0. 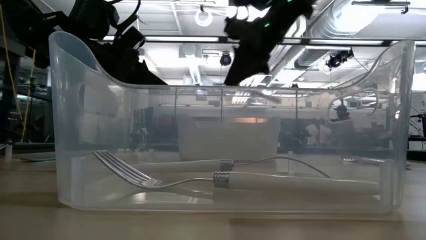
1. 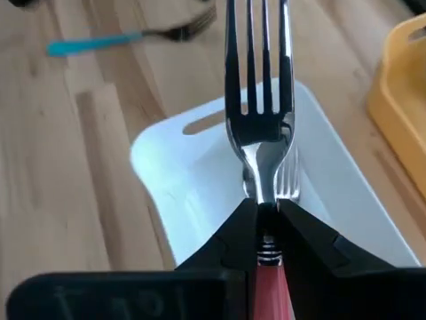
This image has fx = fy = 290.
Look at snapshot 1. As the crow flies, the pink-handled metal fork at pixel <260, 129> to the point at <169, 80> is 9 inches.
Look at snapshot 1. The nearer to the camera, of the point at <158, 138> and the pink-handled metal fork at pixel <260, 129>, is the pink-handled metal fork at pixel <260, 129>.
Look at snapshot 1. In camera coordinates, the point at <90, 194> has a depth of 11 inches.
